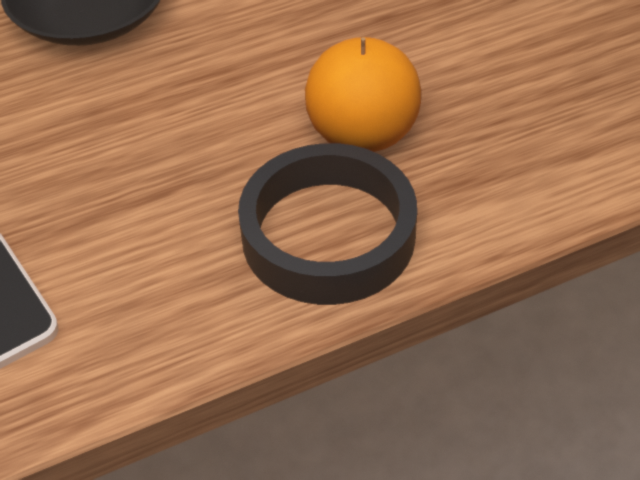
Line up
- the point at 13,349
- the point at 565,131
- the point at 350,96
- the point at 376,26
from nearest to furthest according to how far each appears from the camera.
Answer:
1. the point at 13,349
2. the point at 350,96
3. the point at 565,131
4. the point at 376,26

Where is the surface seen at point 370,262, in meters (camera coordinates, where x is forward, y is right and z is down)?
(0.531, 0.025, 0.011)

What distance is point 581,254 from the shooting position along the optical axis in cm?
57.1

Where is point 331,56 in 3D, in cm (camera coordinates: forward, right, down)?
(58.4, 0.6, -10.2)

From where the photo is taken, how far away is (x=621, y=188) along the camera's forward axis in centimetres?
59.1

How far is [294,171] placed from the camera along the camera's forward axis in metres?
0.584

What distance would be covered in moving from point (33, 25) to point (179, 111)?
126mm

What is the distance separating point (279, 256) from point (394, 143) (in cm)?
11.0

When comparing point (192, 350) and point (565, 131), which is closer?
point (192, 350)

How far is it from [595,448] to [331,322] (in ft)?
3.472

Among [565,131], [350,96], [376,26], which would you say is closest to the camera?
[350,96]

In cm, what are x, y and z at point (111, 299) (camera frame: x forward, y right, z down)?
(55.1, -10.9, 3.1)

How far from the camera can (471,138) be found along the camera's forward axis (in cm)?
62.1

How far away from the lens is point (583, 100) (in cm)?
63.9

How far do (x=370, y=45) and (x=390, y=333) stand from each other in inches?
6.37

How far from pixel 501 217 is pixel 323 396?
1.013 meters

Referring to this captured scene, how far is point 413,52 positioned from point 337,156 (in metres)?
0.127

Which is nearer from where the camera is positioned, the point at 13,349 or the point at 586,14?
the point at 13,349

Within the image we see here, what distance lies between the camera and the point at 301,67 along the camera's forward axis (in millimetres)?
666

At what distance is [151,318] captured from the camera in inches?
21.35

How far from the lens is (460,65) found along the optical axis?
663mm

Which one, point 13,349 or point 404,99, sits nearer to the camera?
point 13,349

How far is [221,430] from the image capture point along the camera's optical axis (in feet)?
5.009
